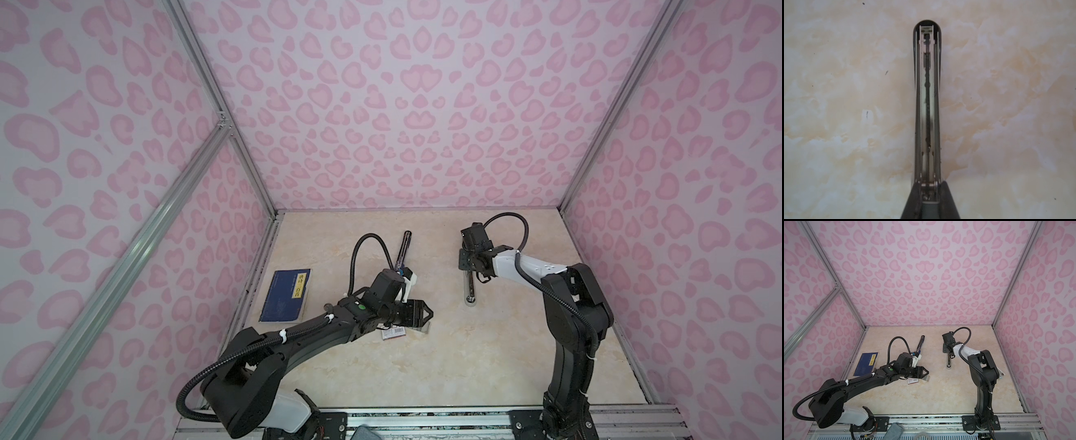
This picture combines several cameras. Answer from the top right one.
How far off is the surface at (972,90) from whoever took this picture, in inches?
~6.0 inches

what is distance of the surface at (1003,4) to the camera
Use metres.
~0.173 metres

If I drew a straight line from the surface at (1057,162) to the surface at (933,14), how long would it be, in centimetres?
~20.1 centimetres

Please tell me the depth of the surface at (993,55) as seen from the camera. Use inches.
~6.3 inches

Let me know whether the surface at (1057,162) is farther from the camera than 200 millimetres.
no

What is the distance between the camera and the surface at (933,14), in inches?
~6.7 inches

